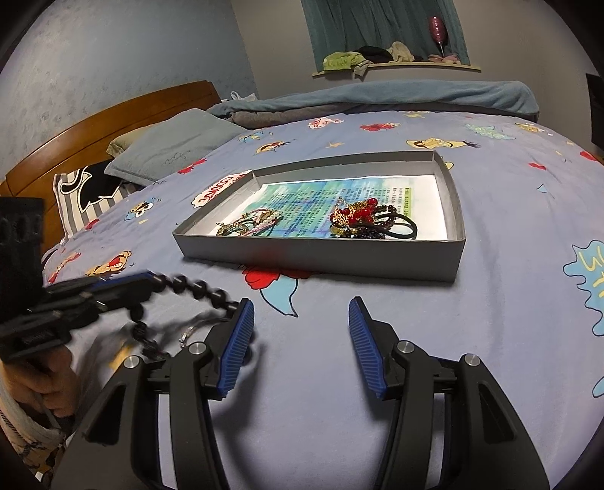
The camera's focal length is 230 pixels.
How far does the camera sit from pixel [148, 251]?
A: 13.2 centimetres
B: 49.1 centimetres
C: 20.5 centimetres
D: 31.7 centimetres
D
Would you say pixel [265, 93] or pixel [455, 221] is farther from the camera?
A: pixel [455, 221]
B: pixel [265, 93]
B
distance pixel [478, 322] and pixel [258, 94]
A: 106.3 centimetres
B: 169.3 centimetres
C: 269.6 centimetres
D: 429.4 centimetres
C
